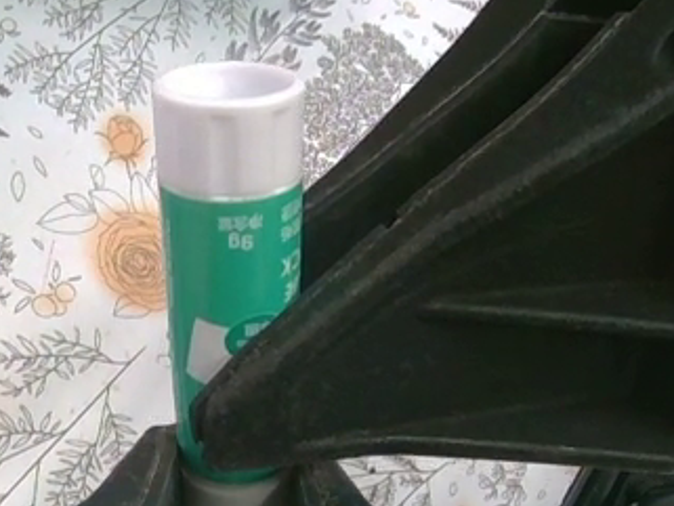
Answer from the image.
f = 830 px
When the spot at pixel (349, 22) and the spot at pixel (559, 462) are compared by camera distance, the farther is the spot at pixel (349, 22).
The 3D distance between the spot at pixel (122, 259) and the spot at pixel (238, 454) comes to 0.231 m.
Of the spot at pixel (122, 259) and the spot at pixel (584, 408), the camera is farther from the spot at pixel (122, 259).
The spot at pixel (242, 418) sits 0.112 m from the camera.
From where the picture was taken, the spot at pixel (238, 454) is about 0.115 m away.
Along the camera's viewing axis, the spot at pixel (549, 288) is 0.124 m out.
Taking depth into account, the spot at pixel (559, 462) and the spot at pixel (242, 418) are 0.052 m apart.
